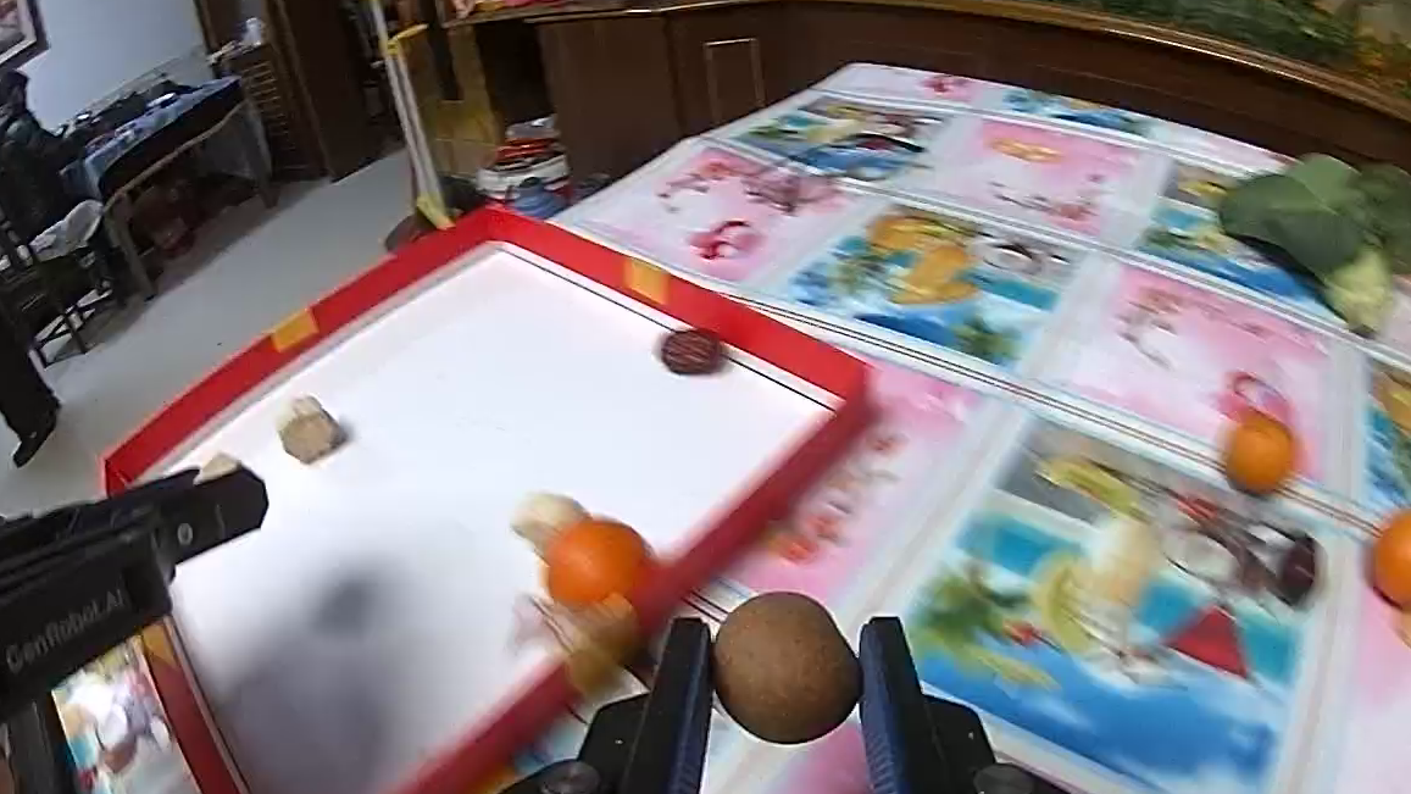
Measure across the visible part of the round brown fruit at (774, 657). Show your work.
Real size ≈ 2.4 cm
Endpoints: (741, 605), (822, 734)
Size in pixels = √((822 − 741)² + (734 − 605)²) = 152 px
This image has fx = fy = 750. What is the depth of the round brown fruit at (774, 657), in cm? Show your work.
Depth = focal length × real size / size in pixels = 750 × 2.4 / 152 = 11.8 cm
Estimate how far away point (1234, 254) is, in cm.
37.8
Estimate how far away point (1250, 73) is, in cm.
88.3
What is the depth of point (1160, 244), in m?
0.388
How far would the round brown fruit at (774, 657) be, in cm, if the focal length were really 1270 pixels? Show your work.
Depth = focal length × real size / size in pixels = 1270 × 2.4 / 152 = 20.1 cm
